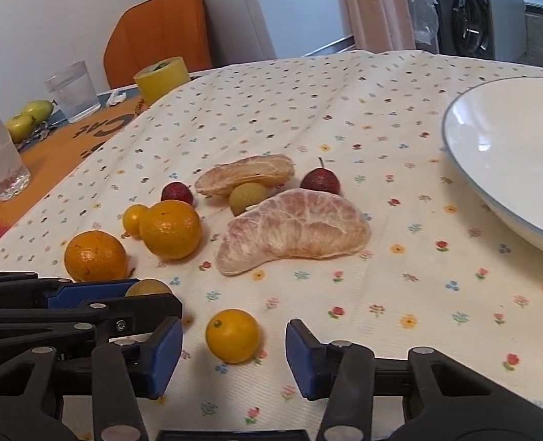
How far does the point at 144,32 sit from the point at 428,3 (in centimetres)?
103.6

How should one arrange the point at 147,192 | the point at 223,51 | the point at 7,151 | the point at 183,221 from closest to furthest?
1. the point at 183,221
2. the point at 147,192
3. the point at 7,151
4. the point at 223,51

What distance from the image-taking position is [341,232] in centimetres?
20.9

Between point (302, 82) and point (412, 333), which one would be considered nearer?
point (412, 333)

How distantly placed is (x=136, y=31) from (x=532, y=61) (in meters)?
2.448

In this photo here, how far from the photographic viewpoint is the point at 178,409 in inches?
6.19

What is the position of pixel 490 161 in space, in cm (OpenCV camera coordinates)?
(14.6, -4.0, 22.0)

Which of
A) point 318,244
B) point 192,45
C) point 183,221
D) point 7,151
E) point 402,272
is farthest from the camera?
point 192,45

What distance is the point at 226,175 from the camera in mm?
257

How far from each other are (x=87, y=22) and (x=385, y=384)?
1398mm

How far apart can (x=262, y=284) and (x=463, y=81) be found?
12.24 inches

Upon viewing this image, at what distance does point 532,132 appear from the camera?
9.14 inches

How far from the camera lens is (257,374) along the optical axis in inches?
6.51

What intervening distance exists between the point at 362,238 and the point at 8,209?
0.441 m

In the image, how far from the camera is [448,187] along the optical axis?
0.229m

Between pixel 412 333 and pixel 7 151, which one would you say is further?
pixel 7 151

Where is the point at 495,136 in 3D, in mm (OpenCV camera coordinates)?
(162, -61, 234)

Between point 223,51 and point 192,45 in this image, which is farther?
point 223,51

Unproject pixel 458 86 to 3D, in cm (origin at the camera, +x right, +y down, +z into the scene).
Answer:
(19.3, -13.7, 33.6)

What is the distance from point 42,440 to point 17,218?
0.429 metres

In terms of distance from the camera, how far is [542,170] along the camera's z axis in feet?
0.688

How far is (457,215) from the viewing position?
209 mm

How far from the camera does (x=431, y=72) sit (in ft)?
1.221
